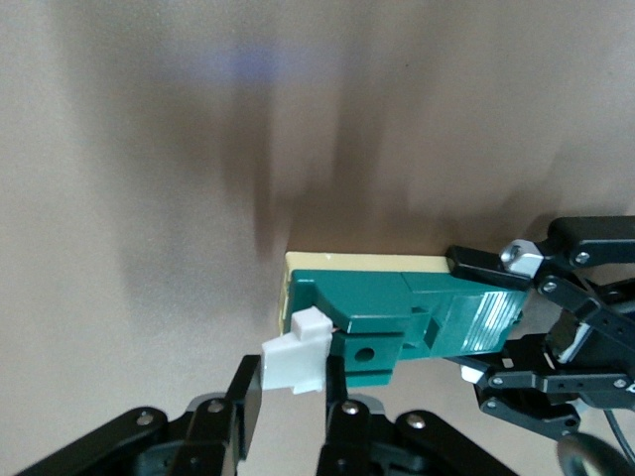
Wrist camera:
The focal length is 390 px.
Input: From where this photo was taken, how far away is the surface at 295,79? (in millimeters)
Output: ~146 millimeters
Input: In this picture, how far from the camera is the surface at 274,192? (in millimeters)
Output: ~167 millimeters
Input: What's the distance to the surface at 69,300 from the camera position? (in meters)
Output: ~0.172 meters
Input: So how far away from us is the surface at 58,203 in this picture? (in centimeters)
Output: ~15.1 centimeters
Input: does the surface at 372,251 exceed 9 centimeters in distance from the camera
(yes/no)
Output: Yes
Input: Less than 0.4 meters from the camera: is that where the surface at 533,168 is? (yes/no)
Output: Yes
